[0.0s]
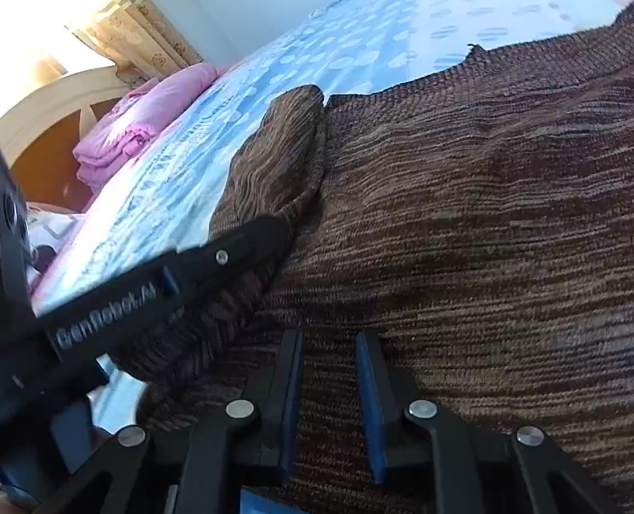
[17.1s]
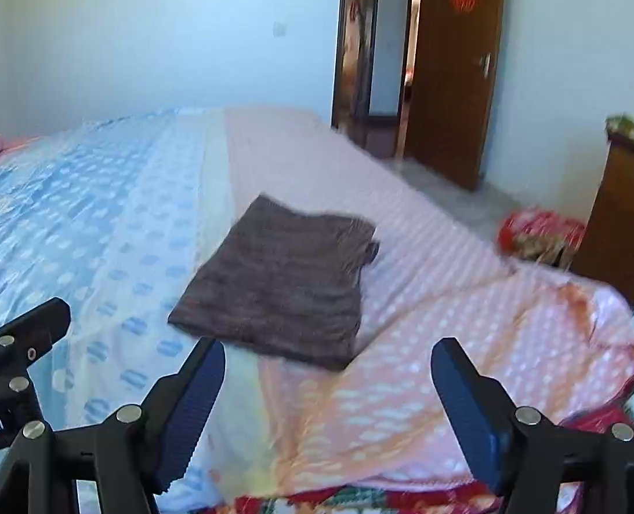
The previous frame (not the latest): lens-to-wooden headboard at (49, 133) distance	110 cm.
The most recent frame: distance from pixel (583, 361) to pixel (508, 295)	14 cm.
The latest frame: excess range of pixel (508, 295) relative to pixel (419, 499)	20 cm.
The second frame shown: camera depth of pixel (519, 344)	33 cm.
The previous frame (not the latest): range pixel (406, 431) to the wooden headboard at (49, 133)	163 cm.
